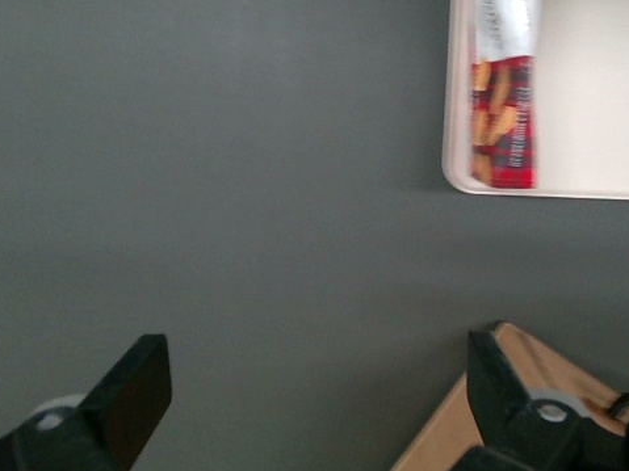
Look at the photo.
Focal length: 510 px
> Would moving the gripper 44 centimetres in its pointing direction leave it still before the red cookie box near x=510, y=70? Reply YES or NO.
NO.
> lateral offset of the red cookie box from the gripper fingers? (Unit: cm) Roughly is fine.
From here, 16 centimetres right.
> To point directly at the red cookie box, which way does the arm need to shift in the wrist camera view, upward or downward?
Head up to aim at the red cookie box.
